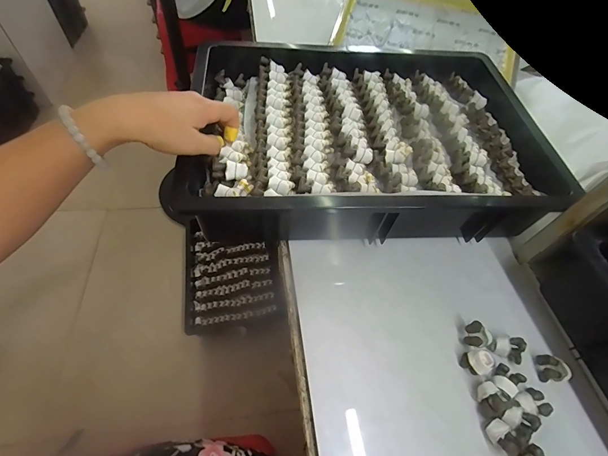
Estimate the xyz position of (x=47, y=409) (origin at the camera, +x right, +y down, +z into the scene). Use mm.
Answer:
(-707, 500, 891)

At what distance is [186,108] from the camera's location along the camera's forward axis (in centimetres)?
30.3

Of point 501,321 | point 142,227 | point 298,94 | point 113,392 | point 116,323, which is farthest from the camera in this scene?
point 142,227

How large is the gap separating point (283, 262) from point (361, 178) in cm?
13.8

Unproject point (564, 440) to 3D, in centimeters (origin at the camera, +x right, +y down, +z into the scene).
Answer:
(24.4, 19.9, 30.2)

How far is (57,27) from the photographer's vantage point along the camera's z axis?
197.6 centimetres

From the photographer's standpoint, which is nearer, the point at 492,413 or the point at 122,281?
the point at 492,413

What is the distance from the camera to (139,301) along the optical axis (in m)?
1.097

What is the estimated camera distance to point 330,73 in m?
0.493

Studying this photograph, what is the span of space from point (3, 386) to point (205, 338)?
21.37 inches

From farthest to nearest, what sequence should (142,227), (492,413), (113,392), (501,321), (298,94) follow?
(142,227), (113,392), (298,94), (501,321), (492,413)

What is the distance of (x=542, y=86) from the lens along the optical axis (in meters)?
0.650

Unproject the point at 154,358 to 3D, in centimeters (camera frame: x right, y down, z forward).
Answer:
(-46.8, 40.8, 101.4)

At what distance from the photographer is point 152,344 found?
103.9 centimetres

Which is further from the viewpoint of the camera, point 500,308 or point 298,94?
point 298,94

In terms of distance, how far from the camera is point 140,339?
104.3 centimetres

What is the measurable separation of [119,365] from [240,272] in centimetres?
46.7

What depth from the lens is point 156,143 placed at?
29.2 cm

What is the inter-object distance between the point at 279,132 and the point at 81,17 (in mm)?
2571

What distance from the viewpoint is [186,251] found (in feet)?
3.985

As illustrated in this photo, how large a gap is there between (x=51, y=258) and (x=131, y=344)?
19.03 inches

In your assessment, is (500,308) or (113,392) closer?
(500,308)

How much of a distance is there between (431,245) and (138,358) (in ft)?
3.215
